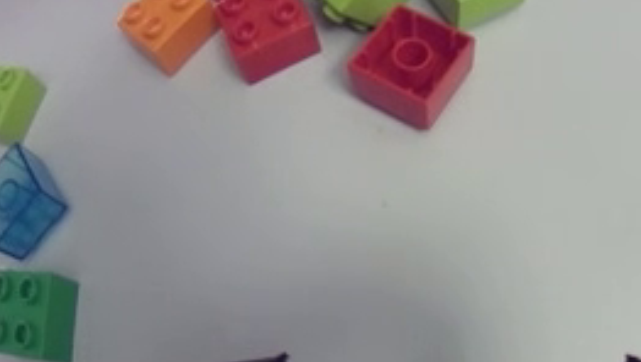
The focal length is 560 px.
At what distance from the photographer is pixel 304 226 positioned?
0.626 ft

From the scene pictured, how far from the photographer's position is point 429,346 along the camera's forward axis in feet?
0.548

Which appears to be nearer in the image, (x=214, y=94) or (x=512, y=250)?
(x=512, y=250)

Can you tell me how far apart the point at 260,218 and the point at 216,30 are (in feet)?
0.291

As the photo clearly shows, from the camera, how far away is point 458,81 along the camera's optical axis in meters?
0.191

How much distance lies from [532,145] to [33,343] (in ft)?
0.631

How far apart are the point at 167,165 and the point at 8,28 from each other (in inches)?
6.19

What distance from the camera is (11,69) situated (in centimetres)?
22.4

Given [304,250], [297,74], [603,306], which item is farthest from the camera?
[297,74]

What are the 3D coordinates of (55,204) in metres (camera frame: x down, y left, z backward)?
(0.007, 0.107, -0.205)

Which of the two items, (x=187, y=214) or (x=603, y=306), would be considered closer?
(x=603, y=306)

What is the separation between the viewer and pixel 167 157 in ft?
0.700

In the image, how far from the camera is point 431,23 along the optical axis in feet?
0.609

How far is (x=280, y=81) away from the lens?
0.707ft

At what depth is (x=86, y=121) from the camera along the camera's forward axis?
0.231m

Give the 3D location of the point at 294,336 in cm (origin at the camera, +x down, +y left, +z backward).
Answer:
(5.0, 1.0, -17.7)

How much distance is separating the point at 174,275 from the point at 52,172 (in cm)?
8.2

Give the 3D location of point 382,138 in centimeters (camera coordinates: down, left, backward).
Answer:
(-1.5, -2.2, -19.7)

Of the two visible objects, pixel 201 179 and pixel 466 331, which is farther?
pixel 201 179

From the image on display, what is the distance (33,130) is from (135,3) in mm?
76

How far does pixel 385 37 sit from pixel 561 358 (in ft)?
0.409

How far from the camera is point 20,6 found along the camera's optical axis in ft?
0.909

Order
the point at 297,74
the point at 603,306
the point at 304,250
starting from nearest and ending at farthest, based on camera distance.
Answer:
the point at 603,306
the point at 304,250
the point at 297,74
